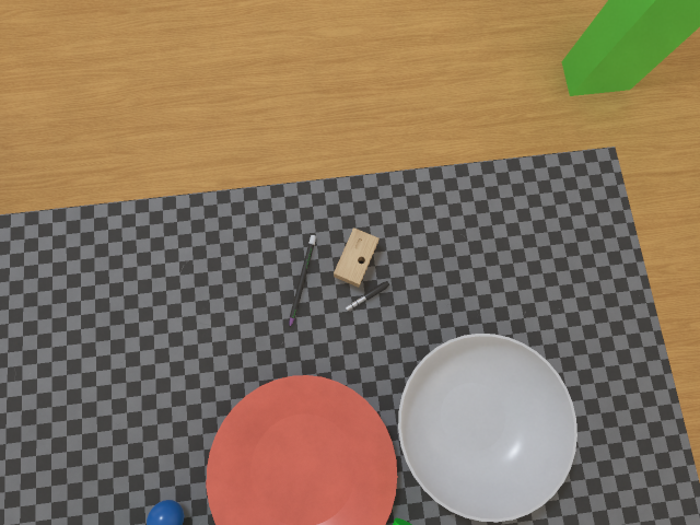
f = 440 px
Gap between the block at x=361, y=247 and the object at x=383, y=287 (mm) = 11 mm
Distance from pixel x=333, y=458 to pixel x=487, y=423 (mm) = 194 mm
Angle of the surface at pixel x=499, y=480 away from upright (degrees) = 48°
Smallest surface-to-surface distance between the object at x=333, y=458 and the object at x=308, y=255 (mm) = 61 mm
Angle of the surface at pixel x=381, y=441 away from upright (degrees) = 66°
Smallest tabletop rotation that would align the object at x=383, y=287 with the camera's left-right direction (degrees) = 32°
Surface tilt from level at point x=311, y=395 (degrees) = 24°
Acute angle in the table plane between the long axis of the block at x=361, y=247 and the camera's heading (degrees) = 19°
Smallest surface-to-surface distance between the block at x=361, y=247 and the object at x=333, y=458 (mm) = 120 mm
